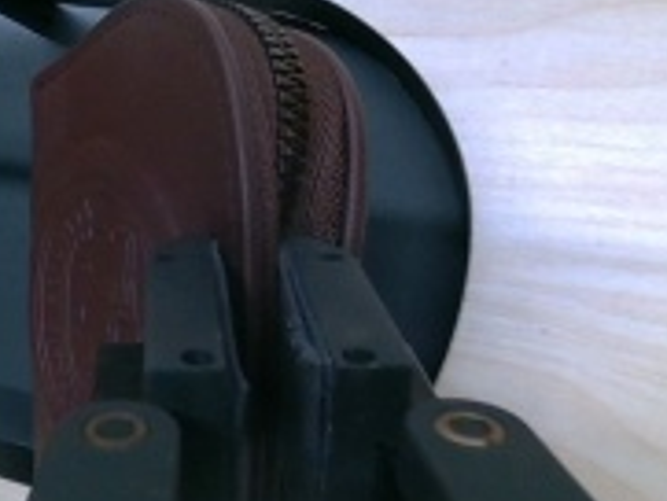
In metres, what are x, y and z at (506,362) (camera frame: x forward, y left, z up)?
(0.234, -0.046, -0.031)

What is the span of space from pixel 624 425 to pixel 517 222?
6.0cm

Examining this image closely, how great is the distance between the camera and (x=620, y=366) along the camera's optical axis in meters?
0.23

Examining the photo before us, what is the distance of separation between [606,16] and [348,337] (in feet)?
0.60

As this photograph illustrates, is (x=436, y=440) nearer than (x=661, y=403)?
Yes

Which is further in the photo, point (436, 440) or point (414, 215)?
point (414, 215)

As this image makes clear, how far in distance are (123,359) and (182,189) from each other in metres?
0.04

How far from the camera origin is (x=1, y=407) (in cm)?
25.0

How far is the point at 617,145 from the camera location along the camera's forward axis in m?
0.23

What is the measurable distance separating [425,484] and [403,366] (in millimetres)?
13

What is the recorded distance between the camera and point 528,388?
9.18 inches

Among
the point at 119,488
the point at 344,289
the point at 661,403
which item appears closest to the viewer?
the point at 119,488

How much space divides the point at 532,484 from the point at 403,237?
0.557ft

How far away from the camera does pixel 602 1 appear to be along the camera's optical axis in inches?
9.30

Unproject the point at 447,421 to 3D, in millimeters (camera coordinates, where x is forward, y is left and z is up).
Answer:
(76, -10, -16)

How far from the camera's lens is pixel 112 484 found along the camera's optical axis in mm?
62

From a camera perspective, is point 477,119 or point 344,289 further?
point 477,119

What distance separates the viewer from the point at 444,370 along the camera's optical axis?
23.6 cm

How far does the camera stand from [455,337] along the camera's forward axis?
23.6cm

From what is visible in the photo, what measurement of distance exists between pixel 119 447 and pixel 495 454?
0.105 feet

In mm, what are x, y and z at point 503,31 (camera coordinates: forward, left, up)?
(239, -46, 62)

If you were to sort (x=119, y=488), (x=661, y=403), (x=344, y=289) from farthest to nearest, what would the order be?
(x=661, y=403)
(x=344, y=289)
(x=119, y=488)

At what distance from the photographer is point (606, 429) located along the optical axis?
23.1 cm
